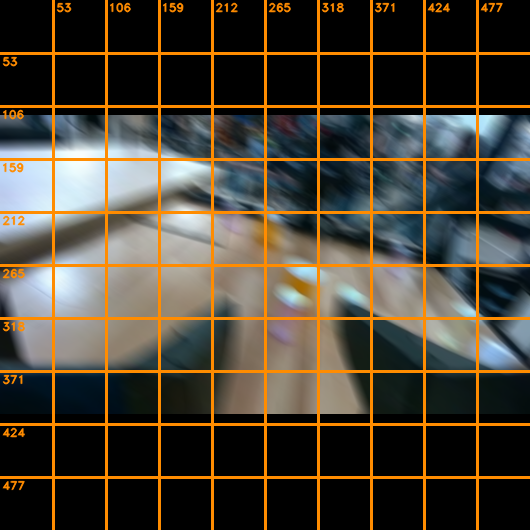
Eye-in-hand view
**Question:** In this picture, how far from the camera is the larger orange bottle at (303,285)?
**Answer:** 13.6 inches

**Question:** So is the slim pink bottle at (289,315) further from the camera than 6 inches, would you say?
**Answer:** Yes

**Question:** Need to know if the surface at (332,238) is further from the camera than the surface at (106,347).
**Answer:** Yes

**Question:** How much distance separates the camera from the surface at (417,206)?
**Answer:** 25.5 inches

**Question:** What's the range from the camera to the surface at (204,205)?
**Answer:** 29.2 inches

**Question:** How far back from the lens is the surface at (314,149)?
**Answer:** 22.7 inches

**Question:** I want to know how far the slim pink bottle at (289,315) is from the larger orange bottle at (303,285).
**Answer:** 2.0 inches

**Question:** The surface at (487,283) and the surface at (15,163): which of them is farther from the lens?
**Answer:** The surface at (487,283)

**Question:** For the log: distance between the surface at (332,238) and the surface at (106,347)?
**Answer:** 23.1 inches

